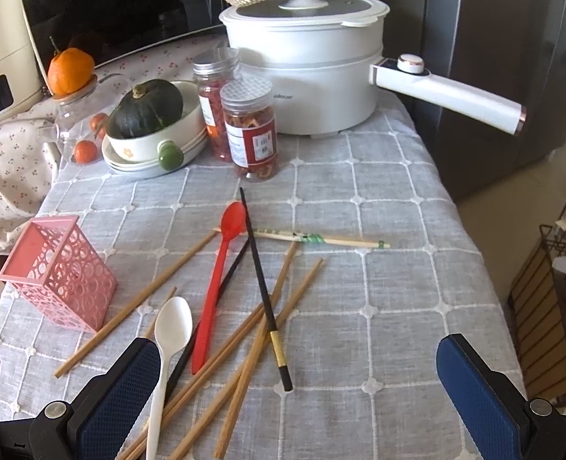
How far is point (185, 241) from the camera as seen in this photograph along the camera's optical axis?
0.36m

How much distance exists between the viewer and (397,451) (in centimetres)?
19.4

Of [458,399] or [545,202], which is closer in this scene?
[458,399]

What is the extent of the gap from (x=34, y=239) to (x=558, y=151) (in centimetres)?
161.7

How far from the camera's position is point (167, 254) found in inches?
13.57

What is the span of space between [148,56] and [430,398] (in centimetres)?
71.4

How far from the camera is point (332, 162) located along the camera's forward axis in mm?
421

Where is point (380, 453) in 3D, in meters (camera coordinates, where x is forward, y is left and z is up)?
(0.195, -0.071, -0.169)

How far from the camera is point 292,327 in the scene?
10.99 inches

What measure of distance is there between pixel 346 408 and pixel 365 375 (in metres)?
0.03

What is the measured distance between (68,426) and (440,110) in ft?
2.02

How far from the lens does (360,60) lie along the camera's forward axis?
37.1 centimetres

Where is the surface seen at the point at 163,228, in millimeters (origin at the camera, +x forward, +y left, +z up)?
(371, 143, 3)

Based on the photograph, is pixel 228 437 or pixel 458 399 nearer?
pixel 458 399

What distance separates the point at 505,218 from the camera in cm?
73.7

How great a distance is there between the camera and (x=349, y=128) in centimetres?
46.9

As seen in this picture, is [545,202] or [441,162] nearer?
[441,162]

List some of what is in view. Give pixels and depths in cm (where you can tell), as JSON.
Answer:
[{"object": "black chopstick", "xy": [265, 291], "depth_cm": 28.7}, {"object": "white spoon", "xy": [167, 367]}, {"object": "long handle", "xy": [446, 92], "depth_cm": 34.9}, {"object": "pink perforated holder", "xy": [61, 274], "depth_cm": 23.5}, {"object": "red spoon", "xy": [218, 282], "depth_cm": 30.2}]
